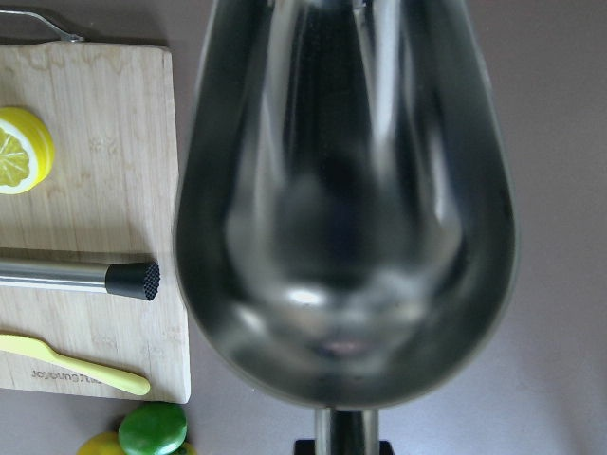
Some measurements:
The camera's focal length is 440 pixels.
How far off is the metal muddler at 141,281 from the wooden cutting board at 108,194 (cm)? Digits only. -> 7.3
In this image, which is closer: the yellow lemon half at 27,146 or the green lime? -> yellow lemon half
